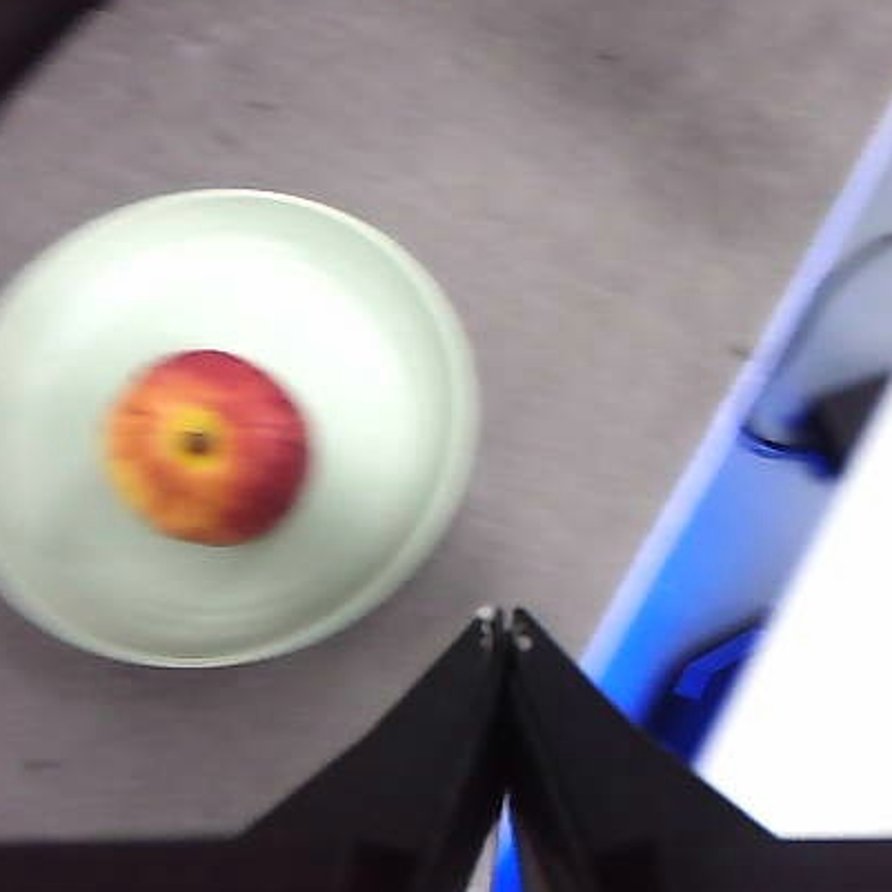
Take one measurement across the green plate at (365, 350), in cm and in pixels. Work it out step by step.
Real size ≈ 19.4 cm
Edge pixels: (210, 190), (210, 666)
Size in pixels = 666 - 190 = 476 px
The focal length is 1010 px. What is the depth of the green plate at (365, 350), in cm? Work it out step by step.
Distance = focal length × real size / size in pixels = 1010 × 19.4 / 476 = 41.2 cm
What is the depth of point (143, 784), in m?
0.37
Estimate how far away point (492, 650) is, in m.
0.12
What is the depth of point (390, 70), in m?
0.48
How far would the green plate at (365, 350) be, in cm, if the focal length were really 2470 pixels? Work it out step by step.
Distance = focal length × real size / size in pixels = 2470 × 19.4 / 476 = 100.7 cm
